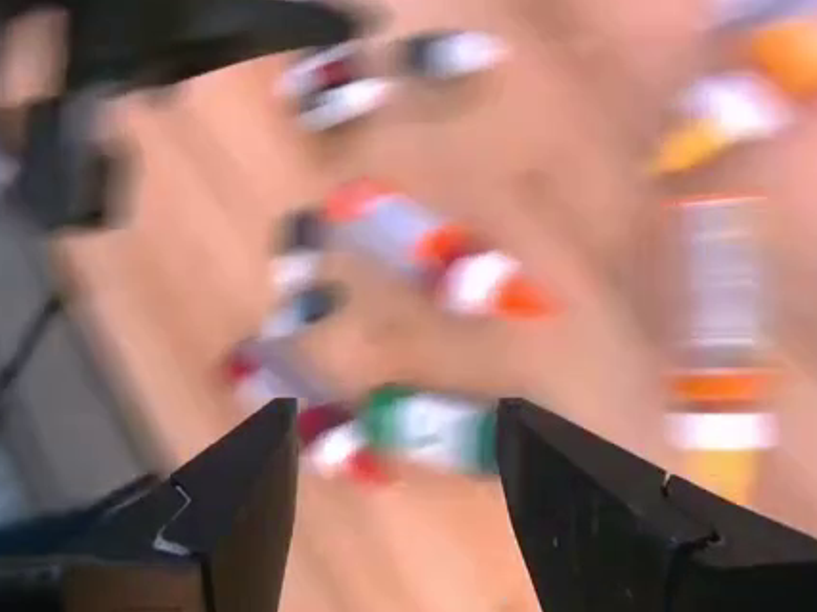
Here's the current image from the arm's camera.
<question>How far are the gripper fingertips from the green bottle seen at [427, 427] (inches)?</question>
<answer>The green bottle seen at [427, 427] lies roughly 7.7 in from the fingertips.</answer>
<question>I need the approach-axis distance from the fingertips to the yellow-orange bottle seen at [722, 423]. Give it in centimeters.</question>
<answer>Depth-wise, along the approach, the yellow-orange bottle seen at [722, 423] lies in front of the fingers by 13.0 cm.</answer>
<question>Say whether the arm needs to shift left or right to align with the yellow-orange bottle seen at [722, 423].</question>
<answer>With respect to the fingers, the yellow-orange bottle seen at [722, 423] is located on the right.</answer>
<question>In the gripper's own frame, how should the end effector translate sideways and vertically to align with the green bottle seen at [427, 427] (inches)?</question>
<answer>The sideways and vertical offset from the gripper's axis to the green bottle seen at [427, 427] is 1.0 in to the right and 3.7 in down.</answer>
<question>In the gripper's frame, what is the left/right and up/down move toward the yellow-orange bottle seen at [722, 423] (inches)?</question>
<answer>The in-plane displacement from the gripper axis to the yellow-orange bottle seen at [722, 423] amounts to 5.6 in to the right and 2.8 in down.</answer>
